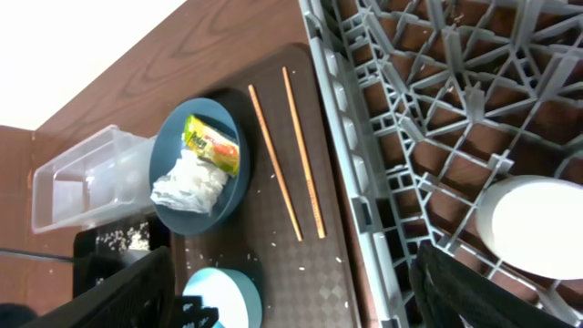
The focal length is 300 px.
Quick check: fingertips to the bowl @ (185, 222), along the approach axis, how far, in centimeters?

Roughly 29.7 cm.

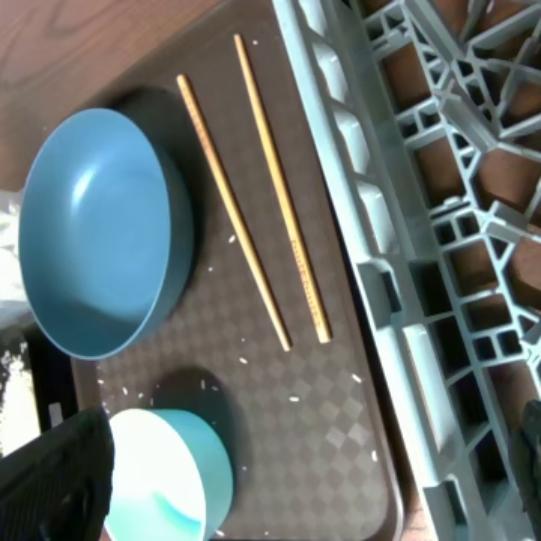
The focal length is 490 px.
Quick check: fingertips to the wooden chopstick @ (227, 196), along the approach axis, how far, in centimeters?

Roughly 28.7 cm.

